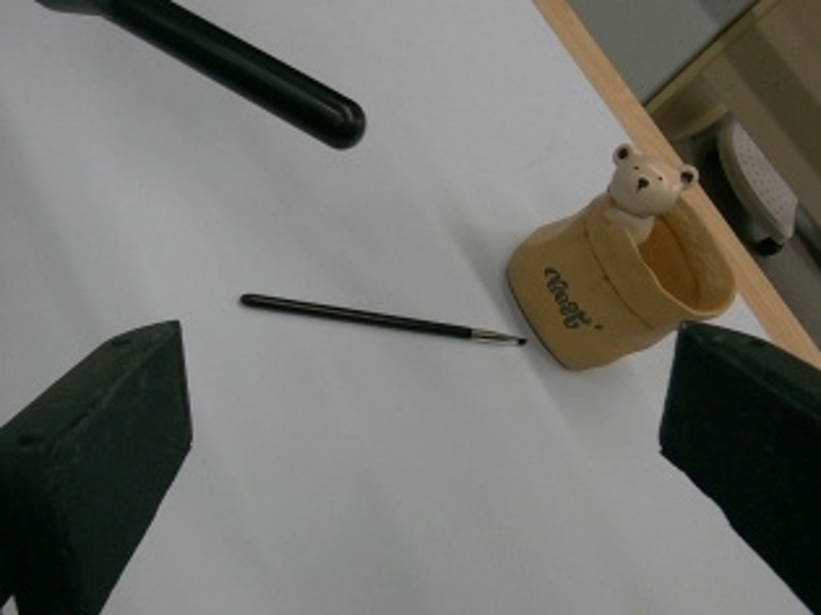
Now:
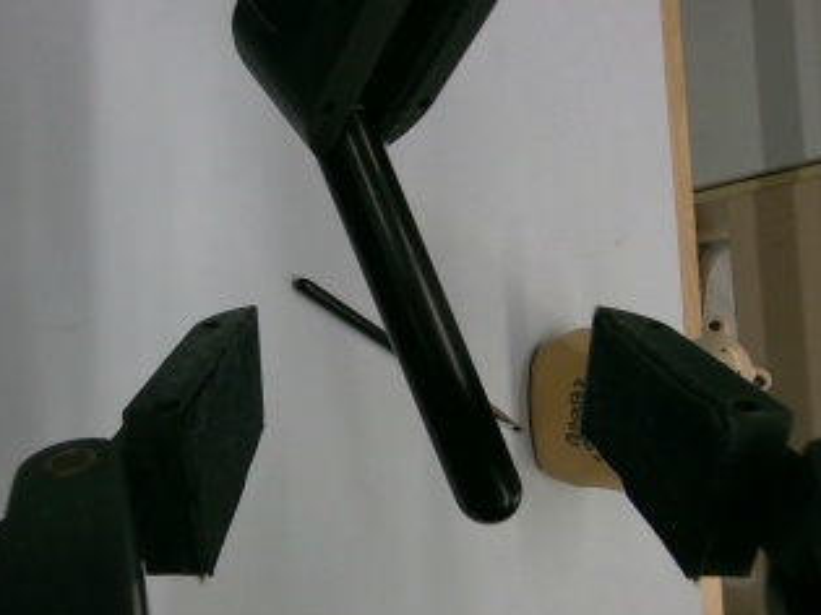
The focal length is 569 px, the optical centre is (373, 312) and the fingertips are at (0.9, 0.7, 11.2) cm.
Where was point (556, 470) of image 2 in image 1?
[576, 358]
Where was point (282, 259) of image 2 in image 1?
[219, 281]
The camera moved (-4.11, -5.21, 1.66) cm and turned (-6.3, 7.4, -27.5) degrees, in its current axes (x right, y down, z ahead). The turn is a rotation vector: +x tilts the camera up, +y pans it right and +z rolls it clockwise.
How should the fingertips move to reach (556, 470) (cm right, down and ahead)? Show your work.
Match in image 1: (576, 358)
Lens distortion: small
Corrected for the turn = (576, 358) rotated by (6.3, -7.4, 27.5) degrees = (470, 365)
Parallax in y = 365 - 470 = -105 px
Pixels from centre = 365 - 312 = 53 px
Depth = (focal length × move down - pixels from centre × move ahead) / parallax = (569 × (-5.21) - 53 × 1.66) / (-105) = (-2964.49 - 87.98) / (-105) = -3052.47 / (-105) = 29.1 cm
Right of the camera = (x - centre x) × depth / focal length = (556 - 373) × 29.1 / 569 = 9.4 cm
Down from the camera = (y - centre y) × depth / focal length = (470 - 312) × 29.1 / 569 = 8.1 cm
From the fingertips = (right, down, depth) - fingertips = (9.4, 8.1, 29.1) - (0.9, 0.7, 11.2) = (8.5, 7.4, 17.9) cm
Between the fingers? no
